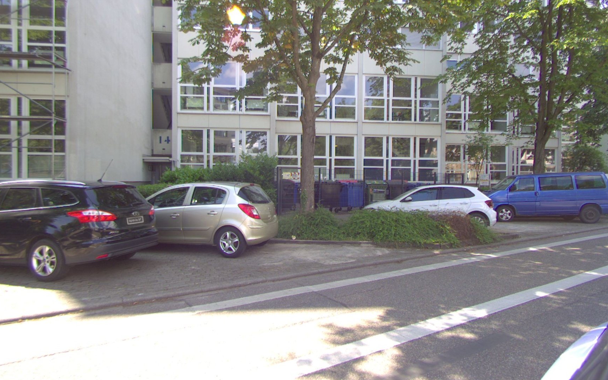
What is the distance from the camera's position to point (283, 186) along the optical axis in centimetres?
1583

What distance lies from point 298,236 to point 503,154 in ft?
82.0

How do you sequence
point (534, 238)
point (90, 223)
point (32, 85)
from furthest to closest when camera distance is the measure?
1. point (32, 85)
2. point (534, 238)
3. point (90, 223)

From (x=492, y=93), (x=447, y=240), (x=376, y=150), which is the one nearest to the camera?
(x=447, y=240)

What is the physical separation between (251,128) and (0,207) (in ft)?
48.5

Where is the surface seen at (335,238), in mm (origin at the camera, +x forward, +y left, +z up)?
(8541, -756, -1123)

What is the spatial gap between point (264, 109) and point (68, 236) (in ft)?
56.7

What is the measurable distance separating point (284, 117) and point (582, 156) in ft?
86.2

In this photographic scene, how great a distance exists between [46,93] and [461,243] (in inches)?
547

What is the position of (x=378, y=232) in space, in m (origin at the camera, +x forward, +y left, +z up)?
(8.45, -1.79, -0.97)

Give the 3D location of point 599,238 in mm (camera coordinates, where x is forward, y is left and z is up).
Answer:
(9712, -7946, -1240)

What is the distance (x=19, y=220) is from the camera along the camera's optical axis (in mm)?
5172

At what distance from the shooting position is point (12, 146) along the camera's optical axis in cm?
1097

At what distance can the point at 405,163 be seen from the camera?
73.6 ft

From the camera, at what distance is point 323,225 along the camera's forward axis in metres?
9.20

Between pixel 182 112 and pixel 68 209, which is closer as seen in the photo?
pixel 68 209

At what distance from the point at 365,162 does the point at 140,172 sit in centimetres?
1321

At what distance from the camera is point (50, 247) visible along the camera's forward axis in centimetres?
512

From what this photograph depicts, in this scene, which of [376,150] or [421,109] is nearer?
[421,109]

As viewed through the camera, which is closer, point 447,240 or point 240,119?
point 447,240

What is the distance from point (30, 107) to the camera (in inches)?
558

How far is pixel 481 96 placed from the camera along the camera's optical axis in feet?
61.7

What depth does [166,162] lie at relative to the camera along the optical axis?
19844 millimetres
